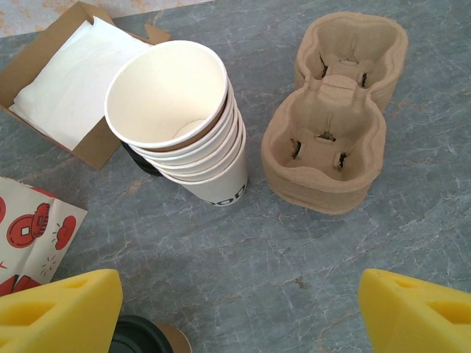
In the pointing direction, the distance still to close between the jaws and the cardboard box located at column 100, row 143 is 28.4 cm.
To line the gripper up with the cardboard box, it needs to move 18.0 cm to the left.
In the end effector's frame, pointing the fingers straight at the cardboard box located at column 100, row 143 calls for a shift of 18.0 cm to the left and 5.5 cm down.
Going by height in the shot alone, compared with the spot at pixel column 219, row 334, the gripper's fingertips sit higher.
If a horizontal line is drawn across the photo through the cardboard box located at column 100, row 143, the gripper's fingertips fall below it.
